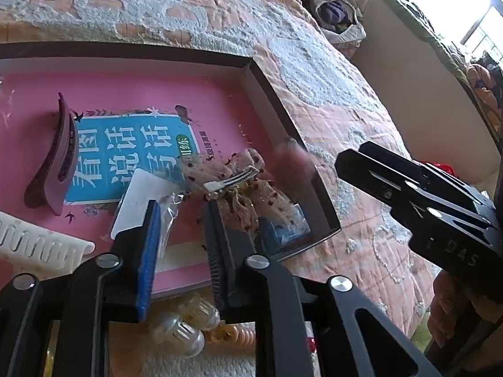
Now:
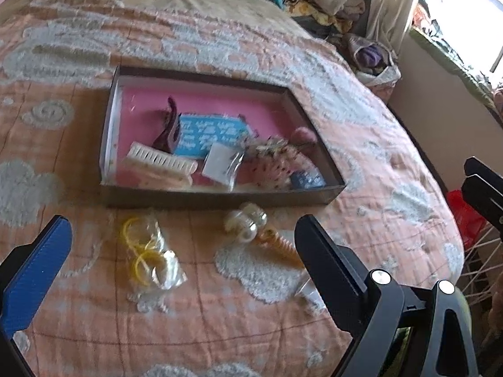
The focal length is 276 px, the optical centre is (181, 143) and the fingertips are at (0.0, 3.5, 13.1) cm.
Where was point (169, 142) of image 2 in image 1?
[47, 190]
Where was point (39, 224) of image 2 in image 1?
out of view
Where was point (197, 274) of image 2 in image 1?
out of view
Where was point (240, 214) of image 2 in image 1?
[177, 322]
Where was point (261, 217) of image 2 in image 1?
[212, 316]
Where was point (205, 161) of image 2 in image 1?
[118, 209]
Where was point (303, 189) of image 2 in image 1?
[279, 248]
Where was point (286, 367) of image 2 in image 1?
out of view
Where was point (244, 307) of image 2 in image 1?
out of view
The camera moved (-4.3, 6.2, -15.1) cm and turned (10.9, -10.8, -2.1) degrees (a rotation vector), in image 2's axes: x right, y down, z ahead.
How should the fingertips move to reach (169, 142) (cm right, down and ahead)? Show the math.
Same point in image 1: (47, 190)
Lens distortion: noticeable, but triangulation still works here
Without the rotation = (47, 190) rotated by (-10.9, 10.8, 2.1) degrees = (99, 237)
Disparity in y = 237 − 142 = 95 px
Pixels from centre = 237 − 143 = 94 px
Depth = (focal length × move down − pixels from centre × move ahead) ÷ disparity = (276 × 6.2 − 94 × (-15.1)) ÷ 95 = (1711.2 − (-1419.4)) ÷ 95 = 3130.6 ÷ 95 = 33.0 cm
Right of the camera = (x − centre x) × depth ÷ focal length = (169 − 181) × 33.0 ÷ 276 = -1.4 cm
Down from the camera = (y − centre y) × depth ÷ focal length = (142 − 143) × 33.0 ÷ 276 = -0.1 cm
From the fingertips = (right, down, depth) − fingertips = (-1.4, -0.1, 33.0) − (0.0, 3.5, 13.1) = (-1.4, -3.6, 19.9) cm
If I closed now, would that point be between the fingertips? no
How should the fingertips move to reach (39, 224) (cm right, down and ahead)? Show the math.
Same point in image 1: out of view, so can't triangulate
Estimated depth ≈ 23.8 cm
Right of the camera ≈ -14.0 cm
Down from the camera ≈ 8.0 cm
From the fingertips = (right, down, depth) − fingertips = (-14.0, 8.0, 23.8) − (0.0, 3.5, 13.1) = (-14.0, 4.5, 10.7) cm
If I closed now, would that point be between the fingertips? no
